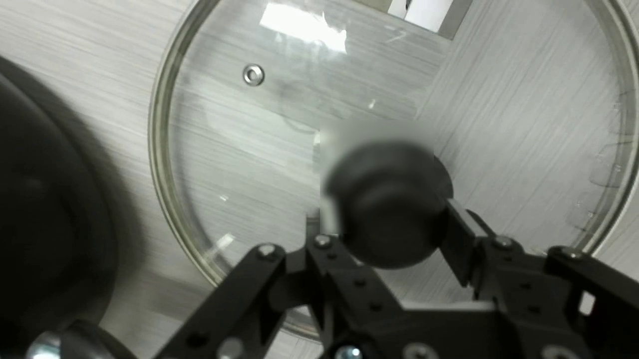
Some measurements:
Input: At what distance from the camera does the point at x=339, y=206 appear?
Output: 6.1 in
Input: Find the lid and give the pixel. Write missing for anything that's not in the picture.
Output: x=234, y=144
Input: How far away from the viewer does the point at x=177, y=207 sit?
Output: 8.8 in
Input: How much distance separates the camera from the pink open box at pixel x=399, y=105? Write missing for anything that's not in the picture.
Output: missing
